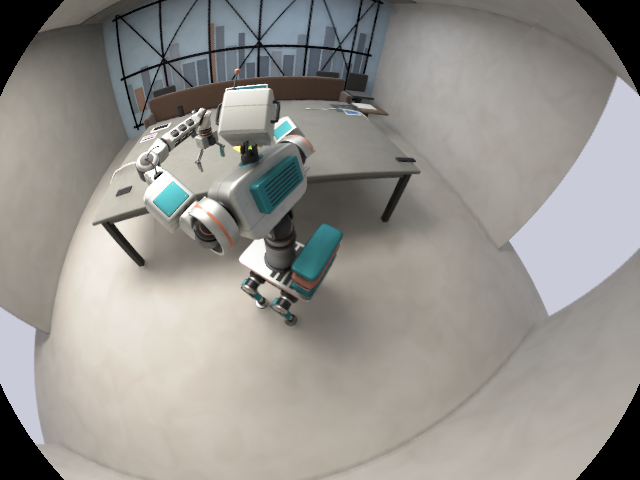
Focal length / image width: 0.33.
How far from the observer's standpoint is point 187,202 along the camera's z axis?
589 mm

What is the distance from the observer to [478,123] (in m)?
2.08

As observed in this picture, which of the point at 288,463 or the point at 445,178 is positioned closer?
the point at 288,463

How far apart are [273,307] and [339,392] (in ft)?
2.62

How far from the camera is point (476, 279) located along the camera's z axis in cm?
192.6

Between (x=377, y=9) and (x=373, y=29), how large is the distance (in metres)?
0.53

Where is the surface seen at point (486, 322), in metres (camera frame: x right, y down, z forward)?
(1.750, 0.867, 1.617)

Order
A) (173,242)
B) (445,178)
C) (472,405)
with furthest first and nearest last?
1. (445,178)
2. (173,242)
3. (472,405)

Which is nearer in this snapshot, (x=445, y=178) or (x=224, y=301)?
(x=224, y=301)

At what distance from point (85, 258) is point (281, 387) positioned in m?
2.71

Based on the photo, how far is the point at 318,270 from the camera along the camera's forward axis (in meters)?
0.87

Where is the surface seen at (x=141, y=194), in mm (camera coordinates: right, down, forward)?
(-1292, -329, 1122)

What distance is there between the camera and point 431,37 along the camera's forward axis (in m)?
2.05

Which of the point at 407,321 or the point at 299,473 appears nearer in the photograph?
the point at 299,473

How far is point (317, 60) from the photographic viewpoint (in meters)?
3.29

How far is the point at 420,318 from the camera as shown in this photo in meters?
1.62

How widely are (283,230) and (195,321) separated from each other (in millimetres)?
1167

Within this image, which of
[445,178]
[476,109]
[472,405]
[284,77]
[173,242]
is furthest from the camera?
[445,178]

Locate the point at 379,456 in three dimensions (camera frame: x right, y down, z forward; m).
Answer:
(0.432, 1.573, 0.909)

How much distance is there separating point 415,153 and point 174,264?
159.06 inches

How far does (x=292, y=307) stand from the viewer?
1.58 metres

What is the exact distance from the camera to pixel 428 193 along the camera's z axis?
270.8 cm

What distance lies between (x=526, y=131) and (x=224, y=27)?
16.463ft
